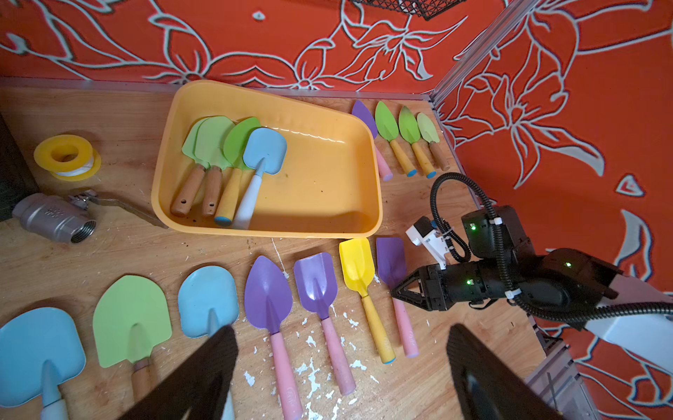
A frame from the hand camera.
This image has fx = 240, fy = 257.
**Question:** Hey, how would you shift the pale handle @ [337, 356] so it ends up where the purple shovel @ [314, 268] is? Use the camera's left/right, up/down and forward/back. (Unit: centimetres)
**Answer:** 4.1 cm to the left / 11.9 cm up / 3.9 cm forward

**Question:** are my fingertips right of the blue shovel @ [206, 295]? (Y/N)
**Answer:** Y

